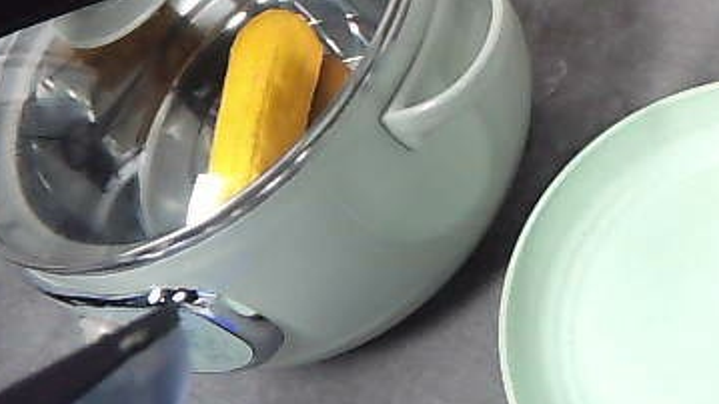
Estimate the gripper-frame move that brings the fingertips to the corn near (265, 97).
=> Left by 3.7 inches, then down by 2.2 inches, then forward by 11.2 inches
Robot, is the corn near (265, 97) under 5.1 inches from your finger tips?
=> No
